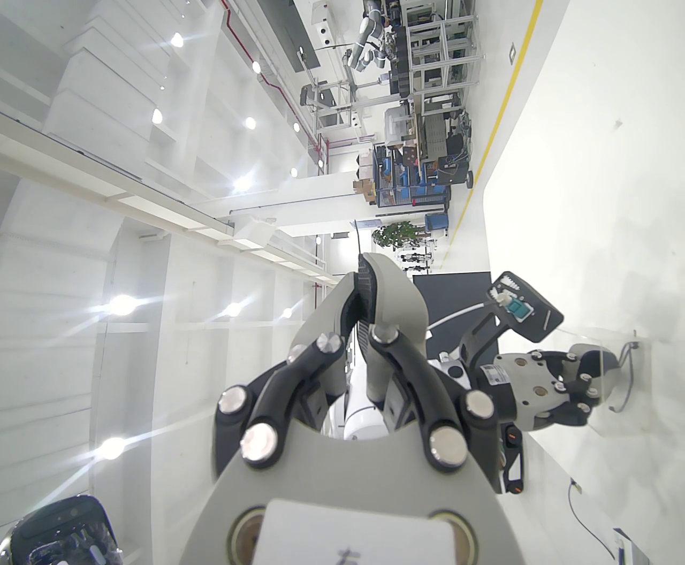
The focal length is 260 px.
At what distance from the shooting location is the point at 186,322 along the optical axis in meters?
3.24

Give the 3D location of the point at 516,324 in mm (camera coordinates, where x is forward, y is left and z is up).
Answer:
(222, -138, -49)

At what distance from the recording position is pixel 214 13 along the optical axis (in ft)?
10.82

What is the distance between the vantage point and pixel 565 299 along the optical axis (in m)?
0.36

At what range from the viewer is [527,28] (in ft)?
5.49

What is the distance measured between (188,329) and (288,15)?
4.95 metres

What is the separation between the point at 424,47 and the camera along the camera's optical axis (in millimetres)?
3250

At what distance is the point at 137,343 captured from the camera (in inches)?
107.38

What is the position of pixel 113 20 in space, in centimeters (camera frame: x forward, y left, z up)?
(226.1, 261.3, 261.7)

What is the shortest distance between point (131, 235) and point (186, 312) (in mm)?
1139

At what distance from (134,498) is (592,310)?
4.43 meters

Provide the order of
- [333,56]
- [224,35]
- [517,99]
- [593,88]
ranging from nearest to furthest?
[593,88] < [517,99] < [224,35] < [333,56]

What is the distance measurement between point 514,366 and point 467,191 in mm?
4115

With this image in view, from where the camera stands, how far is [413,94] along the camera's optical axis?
345.3cm

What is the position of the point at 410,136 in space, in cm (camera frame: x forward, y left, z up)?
(413.9, -88.1, 212.9)

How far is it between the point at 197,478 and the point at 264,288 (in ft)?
9.61

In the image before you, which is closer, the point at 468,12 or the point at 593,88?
the point at 593,88

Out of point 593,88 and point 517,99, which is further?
point 517,99

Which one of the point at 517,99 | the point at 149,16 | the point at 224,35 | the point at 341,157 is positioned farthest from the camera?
the point at 341,157

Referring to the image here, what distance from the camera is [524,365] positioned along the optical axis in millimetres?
270

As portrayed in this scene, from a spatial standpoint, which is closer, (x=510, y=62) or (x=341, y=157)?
(x=510, y=62)

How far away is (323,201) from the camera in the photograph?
4.33 m

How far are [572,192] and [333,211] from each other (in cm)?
410.7
